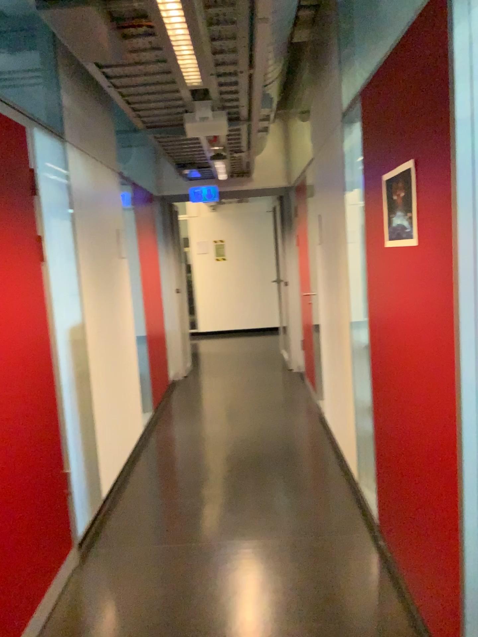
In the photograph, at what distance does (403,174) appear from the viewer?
1.74 metres

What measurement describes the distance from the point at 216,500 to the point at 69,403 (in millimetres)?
1072

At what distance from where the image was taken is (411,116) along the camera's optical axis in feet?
5.40

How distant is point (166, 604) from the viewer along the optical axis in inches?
89.4

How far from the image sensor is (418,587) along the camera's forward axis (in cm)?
183

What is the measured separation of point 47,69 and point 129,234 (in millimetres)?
1984

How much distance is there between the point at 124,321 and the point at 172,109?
1907 mm

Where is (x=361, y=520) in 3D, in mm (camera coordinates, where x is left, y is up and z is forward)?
(-650, -1102, 2814)

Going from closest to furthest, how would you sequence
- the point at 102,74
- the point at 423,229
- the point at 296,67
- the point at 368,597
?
the point at 423,229, the point at 368,597, the point at 102,74, the point at 296,67

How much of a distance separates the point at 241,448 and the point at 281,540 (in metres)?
1.31

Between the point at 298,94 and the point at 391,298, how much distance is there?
210cm

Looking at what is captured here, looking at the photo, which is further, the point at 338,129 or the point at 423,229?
the point at 338,129

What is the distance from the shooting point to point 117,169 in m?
4.20

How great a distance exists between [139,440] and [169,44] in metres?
3.18

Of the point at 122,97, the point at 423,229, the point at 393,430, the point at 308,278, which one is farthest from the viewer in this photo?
the point at 308,278

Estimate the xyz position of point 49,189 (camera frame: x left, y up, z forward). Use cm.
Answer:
(95, 62, 269)

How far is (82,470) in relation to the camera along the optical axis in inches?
114

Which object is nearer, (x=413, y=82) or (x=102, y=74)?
(x=413, y=82)

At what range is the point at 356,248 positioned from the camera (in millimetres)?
2867

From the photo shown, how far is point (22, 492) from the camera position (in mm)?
2139

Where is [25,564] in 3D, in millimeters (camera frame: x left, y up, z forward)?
(852, -1014, 2131)

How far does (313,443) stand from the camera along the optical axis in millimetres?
4004

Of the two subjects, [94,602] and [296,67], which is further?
[296,67]
